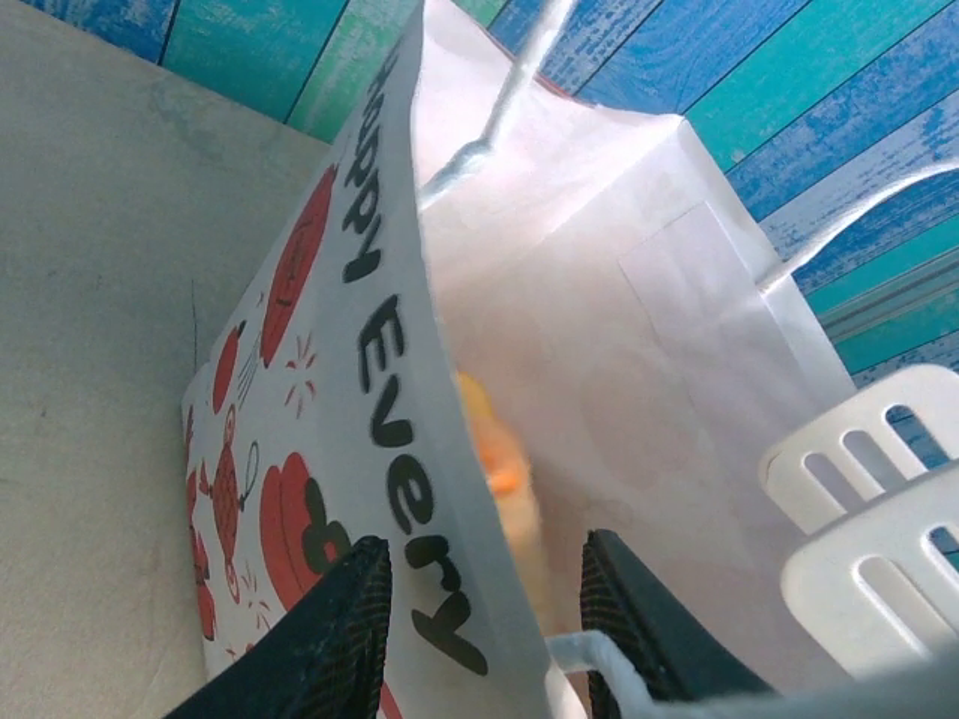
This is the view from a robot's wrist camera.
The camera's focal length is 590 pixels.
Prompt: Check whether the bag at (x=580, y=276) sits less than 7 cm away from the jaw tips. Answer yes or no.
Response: No.

